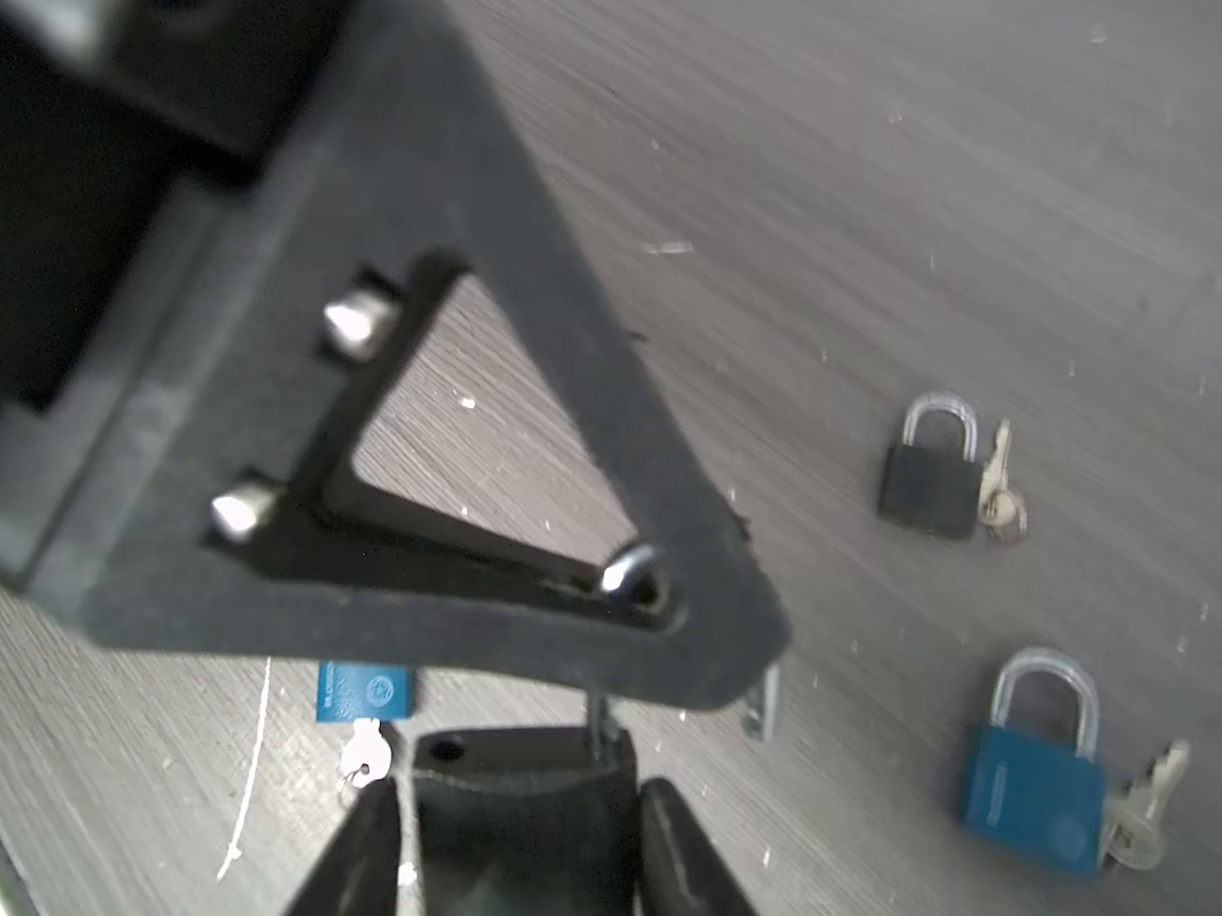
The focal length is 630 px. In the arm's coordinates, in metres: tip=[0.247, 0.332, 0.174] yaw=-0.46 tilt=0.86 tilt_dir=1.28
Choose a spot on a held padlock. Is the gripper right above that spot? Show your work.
Held padlock: pixel (527, 852)
Where the gripper would land: (514, 808)
Gap right in the picture ~ 0.003 m
Gap up in the picture ~ -0.004 m
Picture right, in the arm's axes = (cos(yaw), sin(yaw)) = (cos(-0.46), sin(-0.46)) = (0.896, -0.444)
Picture up, in the arm's axes = (-sin(yaw), cos(yaw)) = (0.444, 0.896)
Move = gap right * picture right + gap up * picture up = 0.003 * (0.896, -0.444) + (-0.004) * (0.444, 0.896) = (0.001, -0.005) m
New position = tip + move = (0.247, 0.332) + (0.001, -0.005) = (0.248, 0.327) m
Length of the move = sqrt(0.001**2 + (-0.005)**2) = 0.005 m
Lined up (within 0.02 m)? 0.005 < 0.02, so yes
